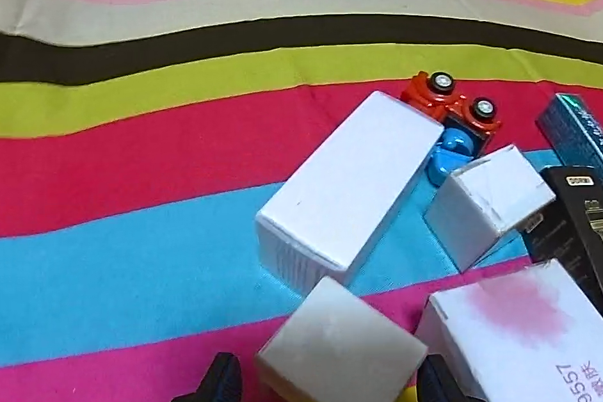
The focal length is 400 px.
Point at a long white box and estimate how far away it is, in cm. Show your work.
Location: (341, 193)
Opposite edges: (309, 156), (383, 223)
Size in pixels = √((383 - 309)² + (223 - 156)²) = 100 px
Physical size ≈ 3.7 cm
Depth = focal length · physical size / size in pixels = 400 · 3.7 / 100 = 14.8 cm
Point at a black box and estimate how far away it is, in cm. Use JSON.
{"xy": [591, 235], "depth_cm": 15.0}
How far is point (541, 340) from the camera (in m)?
0.12
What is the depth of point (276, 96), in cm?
21.1
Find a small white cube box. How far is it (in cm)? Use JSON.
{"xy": [341, 359], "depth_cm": 10.8}
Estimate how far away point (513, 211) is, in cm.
14.7
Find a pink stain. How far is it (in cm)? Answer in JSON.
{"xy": [521, 305], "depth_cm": 13.1}
